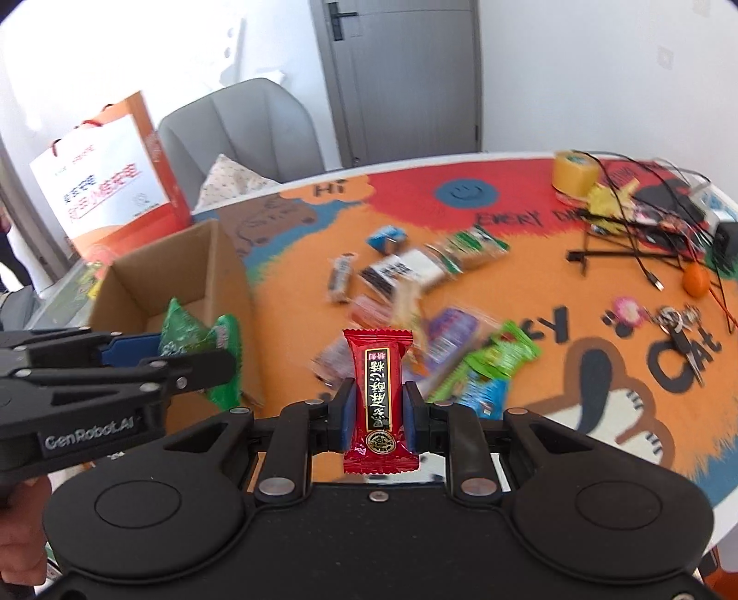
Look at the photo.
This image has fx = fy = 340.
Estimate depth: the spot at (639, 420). It's roughly 225 mm from the lens.
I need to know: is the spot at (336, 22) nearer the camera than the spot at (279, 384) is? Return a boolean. false
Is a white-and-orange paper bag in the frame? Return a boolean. true
